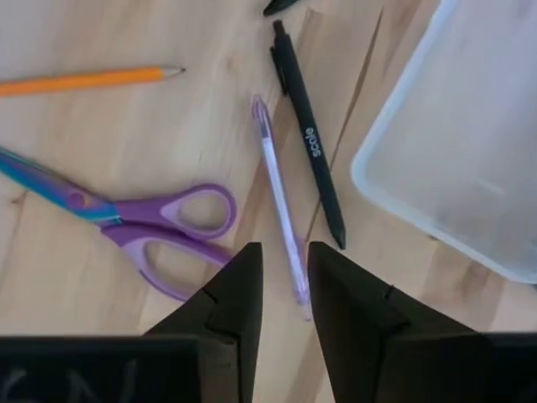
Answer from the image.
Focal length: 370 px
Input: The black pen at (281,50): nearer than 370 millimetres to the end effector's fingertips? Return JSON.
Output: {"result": true}
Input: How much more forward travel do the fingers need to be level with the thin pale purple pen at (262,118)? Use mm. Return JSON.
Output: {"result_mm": 128}
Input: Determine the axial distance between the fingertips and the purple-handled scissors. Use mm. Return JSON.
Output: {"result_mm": 108}
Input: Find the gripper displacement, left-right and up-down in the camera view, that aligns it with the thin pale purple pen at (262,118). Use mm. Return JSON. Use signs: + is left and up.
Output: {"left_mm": 9, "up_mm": 25}
